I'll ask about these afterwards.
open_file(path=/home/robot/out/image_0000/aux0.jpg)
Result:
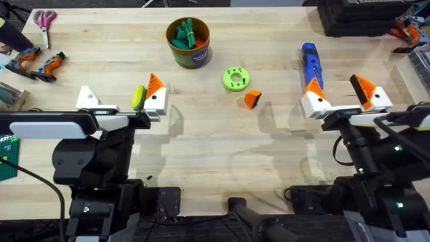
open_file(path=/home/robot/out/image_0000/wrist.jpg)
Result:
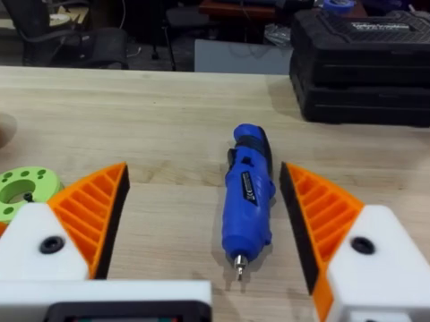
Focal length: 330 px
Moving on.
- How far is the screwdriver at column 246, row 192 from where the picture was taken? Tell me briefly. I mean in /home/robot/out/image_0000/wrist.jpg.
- The screwdriver at column 246, row 192 sits about 339 mm away.
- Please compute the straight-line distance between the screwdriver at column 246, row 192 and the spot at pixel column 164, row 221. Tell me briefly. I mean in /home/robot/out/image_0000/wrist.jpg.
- Straight line: 98 mm.
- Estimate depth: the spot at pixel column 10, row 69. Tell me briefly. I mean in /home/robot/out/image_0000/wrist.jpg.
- It's about 631 mm away.
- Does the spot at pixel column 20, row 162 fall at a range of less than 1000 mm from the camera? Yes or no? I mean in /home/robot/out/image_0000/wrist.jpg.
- Yes.
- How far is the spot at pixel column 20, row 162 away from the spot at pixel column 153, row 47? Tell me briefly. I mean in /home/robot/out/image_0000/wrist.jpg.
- Looks like 2581 mm.
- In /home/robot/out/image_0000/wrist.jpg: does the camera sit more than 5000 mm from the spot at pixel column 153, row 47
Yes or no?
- No.
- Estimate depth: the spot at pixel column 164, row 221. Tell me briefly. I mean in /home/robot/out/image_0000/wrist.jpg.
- Roughly 363 mm.
